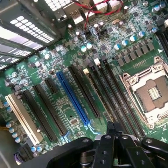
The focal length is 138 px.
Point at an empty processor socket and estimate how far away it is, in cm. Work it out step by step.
Location: (154, 95)
Opposite edges: (143, 70), (166, 116)
Apparent size = sqrt((166 - 143)^2 + (116 - 70)^2) = 51 px
True size: about 8.3 cm
Distance from the camera = focal length * true size / apparent size = 138 * 8.3 / 51 = 22.5 cm
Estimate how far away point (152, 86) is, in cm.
21.7
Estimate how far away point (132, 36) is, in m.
0.204
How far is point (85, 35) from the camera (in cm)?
19.8
